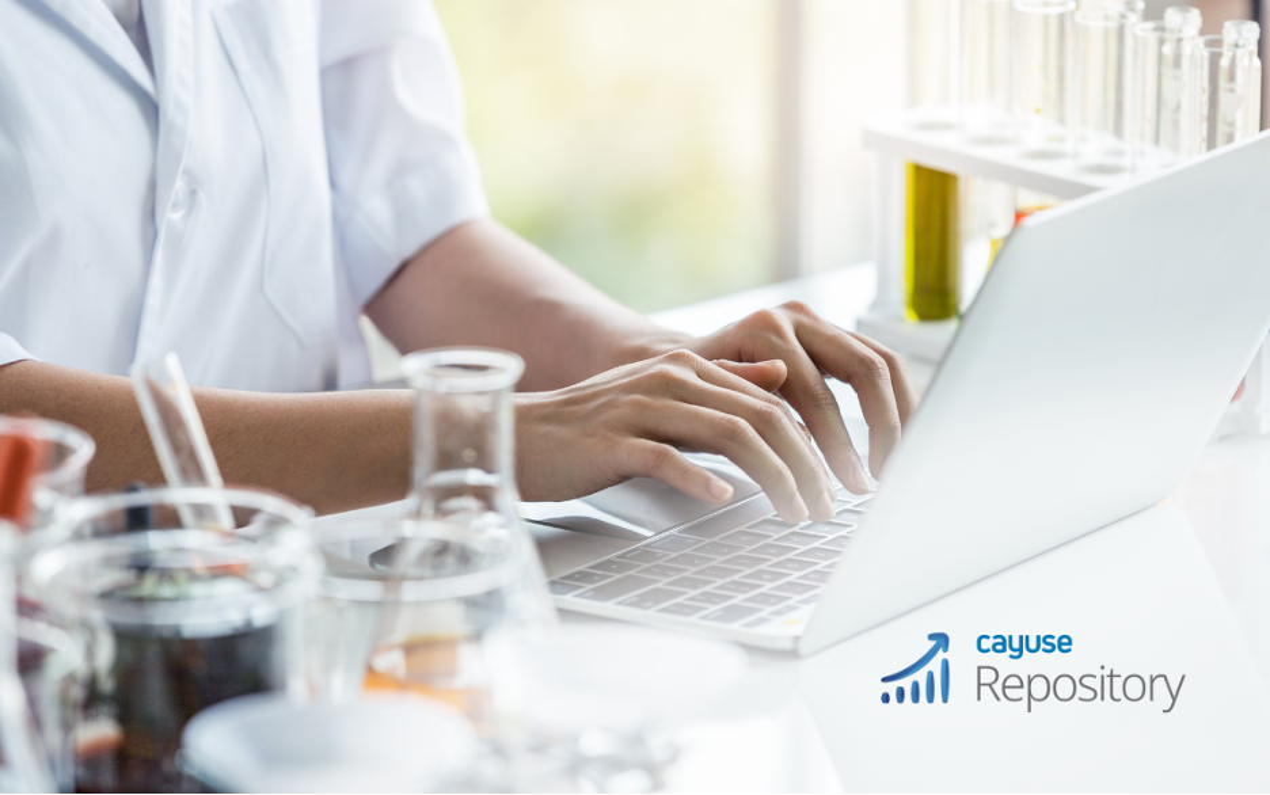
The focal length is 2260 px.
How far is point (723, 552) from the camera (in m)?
0.919
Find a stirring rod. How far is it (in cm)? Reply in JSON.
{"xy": [179, 437], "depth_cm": 74.6}
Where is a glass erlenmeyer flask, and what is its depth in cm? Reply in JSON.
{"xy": [447, 552], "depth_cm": 68.2}
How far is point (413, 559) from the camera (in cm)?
68.7
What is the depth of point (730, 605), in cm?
85.8
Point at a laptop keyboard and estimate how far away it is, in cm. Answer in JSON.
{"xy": [723, 569], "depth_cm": 89.8}
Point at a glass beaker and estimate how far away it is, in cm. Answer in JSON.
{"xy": [174, 619], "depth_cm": 65.5}
